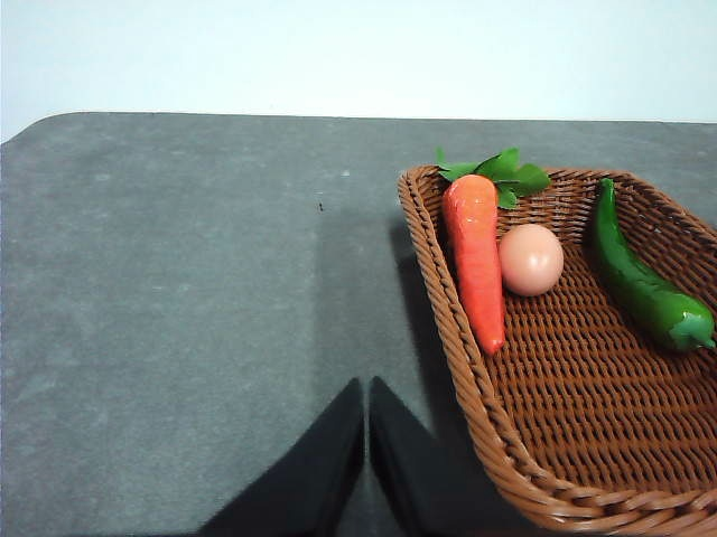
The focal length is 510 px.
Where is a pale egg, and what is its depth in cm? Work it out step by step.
Pixel: (529, 257)
Endpoints: (500, 260), (562, 260)
Size in pixels = 562 - 500 = 62 px
Physical size ≈ 4.0 cm
Distance from the camera = focal length × physical size / size in pixels = 510 × 4.0 / 62 = 32.9 cm
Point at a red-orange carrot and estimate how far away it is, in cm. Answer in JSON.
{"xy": [476, 257], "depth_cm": 32.2}
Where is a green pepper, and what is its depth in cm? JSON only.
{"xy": [644, 285], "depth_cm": 31.6}
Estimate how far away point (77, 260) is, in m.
0.38
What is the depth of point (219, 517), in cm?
7.0
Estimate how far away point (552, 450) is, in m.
0.24
